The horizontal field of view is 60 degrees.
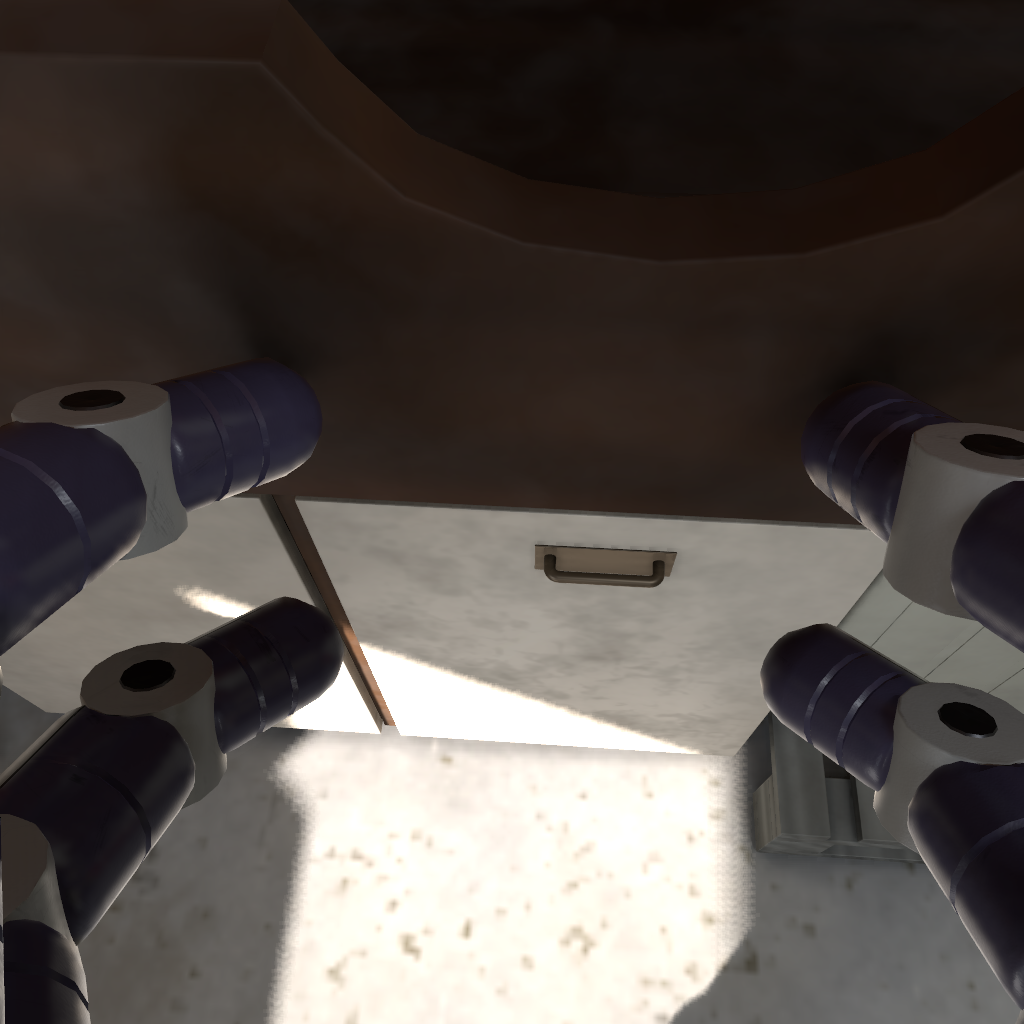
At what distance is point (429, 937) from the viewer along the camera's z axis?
1179mm

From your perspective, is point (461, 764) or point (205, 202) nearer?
point (205, 202)

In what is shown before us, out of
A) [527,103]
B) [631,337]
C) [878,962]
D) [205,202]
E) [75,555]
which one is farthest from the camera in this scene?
[878,962]

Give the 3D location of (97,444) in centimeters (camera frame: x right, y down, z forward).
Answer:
(-6.7, -1.1, 14.5)

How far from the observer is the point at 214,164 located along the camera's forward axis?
0.497 ft

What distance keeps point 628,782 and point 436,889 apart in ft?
1.000

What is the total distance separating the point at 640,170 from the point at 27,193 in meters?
0.203

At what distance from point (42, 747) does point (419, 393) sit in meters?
0.104

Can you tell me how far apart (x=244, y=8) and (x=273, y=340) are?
0.067 m

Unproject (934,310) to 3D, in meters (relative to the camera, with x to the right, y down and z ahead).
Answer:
(0.081, -0.039, 0.170)

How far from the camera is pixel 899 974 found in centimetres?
114.9

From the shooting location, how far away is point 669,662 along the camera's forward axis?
37.08 inches

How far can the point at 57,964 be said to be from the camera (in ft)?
0.419

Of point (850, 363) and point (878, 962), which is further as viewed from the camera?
point (878, 962)

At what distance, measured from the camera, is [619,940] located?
1174mm

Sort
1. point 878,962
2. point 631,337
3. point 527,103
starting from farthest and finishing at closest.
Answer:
point 878,962, point 527,103, point 631,337

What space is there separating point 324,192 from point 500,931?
47.08 inches

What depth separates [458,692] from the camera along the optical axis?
1079mm

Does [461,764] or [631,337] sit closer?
[631,337]

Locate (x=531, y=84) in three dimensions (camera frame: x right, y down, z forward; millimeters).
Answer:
(7, -157, 327)

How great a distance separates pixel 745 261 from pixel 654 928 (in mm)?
1190

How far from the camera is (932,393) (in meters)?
0.191

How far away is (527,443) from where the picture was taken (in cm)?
21.9
